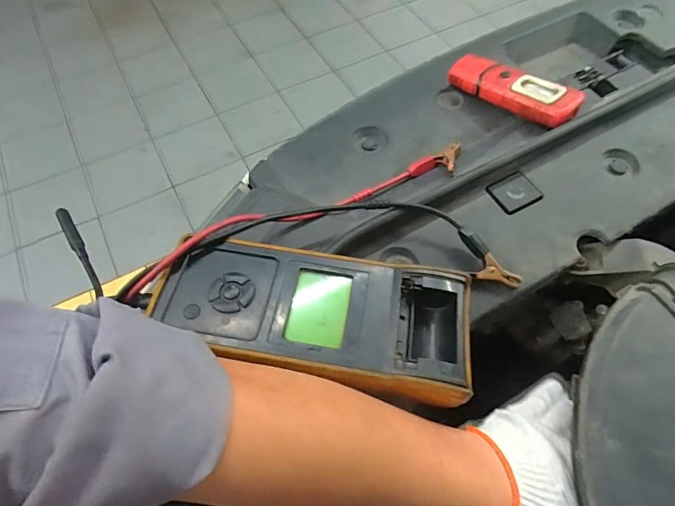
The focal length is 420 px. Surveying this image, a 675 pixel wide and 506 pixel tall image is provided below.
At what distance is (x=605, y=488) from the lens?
28.7 centimetres

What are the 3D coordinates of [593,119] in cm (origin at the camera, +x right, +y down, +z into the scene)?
(30.1, -15.7, 49.5)

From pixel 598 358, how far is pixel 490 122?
1.062 feet

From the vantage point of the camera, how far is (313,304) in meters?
0.328

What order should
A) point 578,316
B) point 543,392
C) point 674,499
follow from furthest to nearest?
point 578,316 > point 543,392 > point 674,499

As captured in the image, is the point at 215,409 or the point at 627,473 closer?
the point at 215,409

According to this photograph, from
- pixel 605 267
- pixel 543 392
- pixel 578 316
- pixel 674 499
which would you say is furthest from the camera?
pixel 578 316

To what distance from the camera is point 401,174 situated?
482mm

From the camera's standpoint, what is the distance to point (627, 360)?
13.21 inches

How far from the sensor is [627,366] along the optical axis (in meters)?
0.332

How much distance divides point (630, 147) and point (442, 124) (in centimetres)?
21.6

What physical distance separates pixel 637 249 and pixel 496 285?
0.509 ft

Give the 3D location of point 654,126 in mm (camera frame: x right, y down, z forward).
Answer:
(384, -153, 510)

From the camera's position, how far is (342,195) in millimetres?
489

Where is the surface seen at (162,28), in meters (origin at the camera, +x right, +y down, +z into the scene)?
(-1.028, -1.319, 2.476)

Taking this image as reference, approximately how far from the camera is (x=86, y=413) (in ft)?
0.552

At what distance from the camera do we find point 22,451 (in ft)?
0.532

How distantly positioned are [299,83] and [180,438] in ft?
6.873

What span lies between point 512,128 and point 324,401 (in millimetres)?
433

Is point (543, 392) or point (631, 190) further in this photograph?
point (631, 190)

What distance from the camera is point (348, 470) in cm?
22.5

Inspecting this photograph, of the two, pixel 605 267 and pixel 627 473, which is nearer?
pixel 627 473

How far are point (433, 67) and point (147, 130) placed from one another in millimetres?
1850
